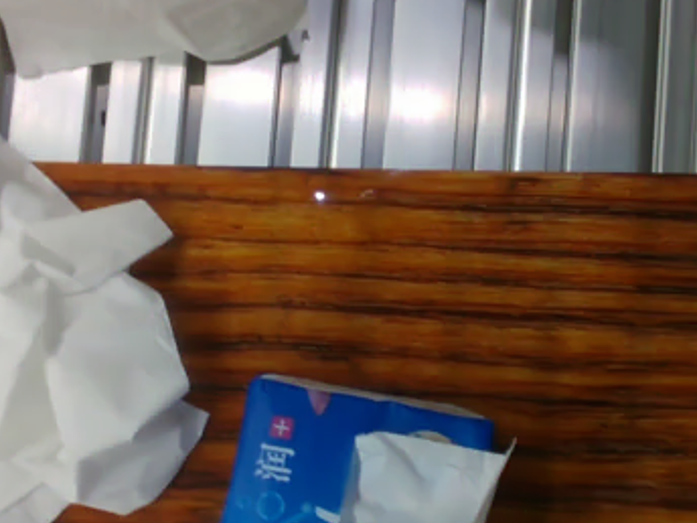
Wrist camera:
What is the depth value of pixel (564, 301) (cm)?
38.5
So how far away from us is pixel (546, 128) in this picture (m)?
0.397
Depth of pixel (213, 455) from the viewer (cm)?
37.5
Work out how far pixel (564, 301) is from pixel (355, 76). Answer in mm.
132
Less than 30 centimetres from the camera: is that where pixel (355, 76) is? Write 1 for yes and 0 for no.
0
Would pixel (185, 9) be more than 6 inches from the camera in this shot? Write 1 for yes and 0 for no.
1
